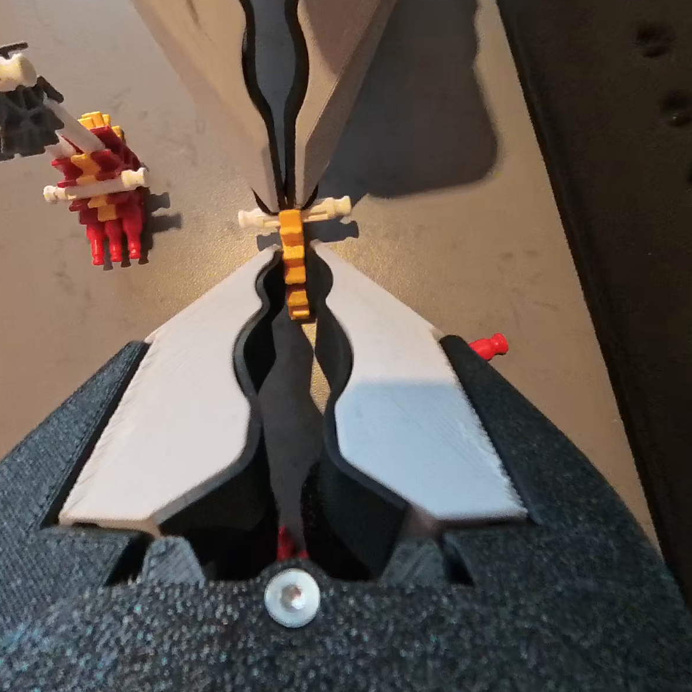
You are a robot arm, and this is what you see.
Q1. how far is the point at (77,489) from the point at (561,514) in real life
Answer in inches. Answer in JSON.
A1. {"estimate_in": 2.6}

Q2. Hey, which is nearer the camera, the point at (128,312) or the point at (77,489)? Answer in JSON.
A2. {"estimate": "point at (77,489)"}

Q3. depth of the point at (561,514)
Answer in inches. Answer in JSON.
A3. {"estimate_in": 2.7}

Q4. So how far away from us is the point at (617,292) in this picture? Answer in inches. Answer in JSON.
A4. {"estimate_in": 5.3}

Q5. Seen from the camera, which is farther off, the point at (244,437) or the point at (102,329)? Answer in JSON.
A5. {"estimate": "point at (102,329)"}

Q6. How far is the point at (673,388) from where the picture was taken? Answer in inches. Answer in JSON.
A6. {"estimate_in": 5.1}

